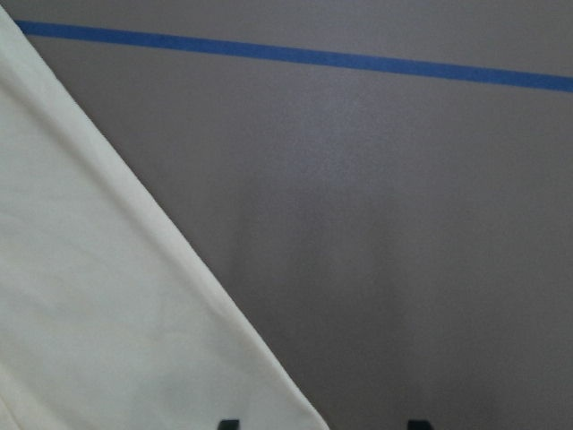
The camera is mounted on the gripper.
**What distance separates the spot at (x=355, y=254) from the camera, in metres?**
It's roughly 0.194 metres from the lens.

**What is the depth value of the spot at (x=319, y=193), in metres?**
About 0.205 metres.

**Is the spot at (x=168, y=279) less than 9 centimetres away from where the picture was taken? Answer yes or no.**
No.

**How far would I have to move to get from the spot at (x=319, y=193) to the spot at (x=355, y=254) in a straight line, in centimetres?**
Looks like 3.5 centimetres.

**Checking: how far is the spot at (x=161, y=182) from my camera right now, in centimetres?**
20.9 centimetres from the camera.

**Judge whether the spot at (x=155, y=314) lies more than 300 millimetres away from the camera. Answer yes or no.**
No.

